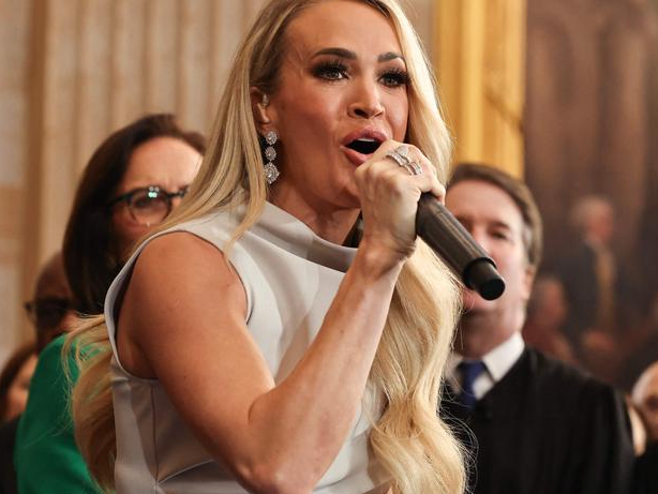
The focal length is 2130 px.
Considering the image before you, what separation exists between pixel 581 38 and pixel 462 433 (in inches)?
192

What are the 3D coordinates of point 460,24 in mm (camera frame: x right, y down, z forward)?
(672, -1141, 10888)

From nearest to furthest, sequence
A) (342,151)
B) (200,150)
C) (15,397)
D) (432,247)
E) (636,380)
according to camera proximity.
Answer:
(432,247), (342,151), (200,150), (15,397), (636,380)

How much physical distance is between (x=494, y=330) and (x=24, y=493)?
86.5 inches

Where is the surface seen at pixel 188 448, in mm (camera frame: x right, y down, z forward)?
(-235, 336, 3549)

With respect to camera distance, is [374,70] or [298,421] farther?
[374,70]

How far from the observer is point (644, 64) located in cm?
1069

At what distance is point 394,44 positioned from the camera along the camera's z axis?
3.88 metres

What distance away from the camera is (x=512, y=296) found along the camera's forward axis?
653 centimetres

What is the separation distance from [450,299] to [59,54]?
238 inches

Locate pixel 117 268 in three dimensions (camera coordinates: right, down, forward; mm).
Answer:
(-516, 52, 5187)

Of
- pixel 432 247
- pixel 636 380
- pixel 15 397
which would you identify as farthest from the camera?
pixel 636 380

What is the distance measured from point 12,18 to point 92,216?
482cm

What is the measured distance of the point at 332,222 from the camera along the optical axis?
12.9ft

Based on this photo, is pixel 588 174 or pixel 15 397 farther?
pixel 588 174

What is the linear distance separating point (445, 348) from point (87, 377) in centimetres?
68

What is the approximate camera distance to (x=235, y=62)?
163 inches

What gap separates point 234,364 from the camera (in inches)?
129

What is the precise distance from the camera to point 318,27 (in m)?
3.90

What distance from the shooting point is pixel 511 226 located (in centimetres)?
669

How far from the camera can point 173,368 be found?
334 cm

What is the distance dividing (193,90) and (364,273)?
6.98 metres
